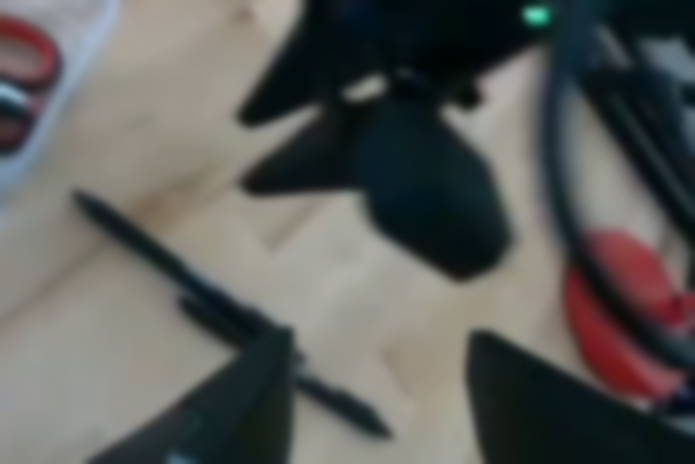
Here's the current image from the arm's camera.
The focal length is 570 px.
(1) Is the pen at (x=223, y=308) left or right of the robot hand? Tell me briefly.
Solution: Looks like left.
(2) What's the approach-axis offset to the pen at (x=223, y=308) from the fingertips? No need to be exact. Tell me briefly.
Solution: 213 mm more.
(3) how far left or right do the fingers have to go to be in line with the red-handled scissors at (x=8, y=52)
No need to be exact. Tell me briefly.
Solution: About 178 mm to the left.
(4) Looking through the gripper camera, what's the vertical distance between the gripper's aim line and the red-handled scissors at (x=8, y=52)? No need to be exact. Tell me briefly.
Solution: Around 53 mm up, I think.
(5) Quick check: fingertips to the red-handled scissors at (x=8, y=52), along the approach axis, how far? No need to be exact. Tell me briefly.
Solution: Approx. 216 mm.
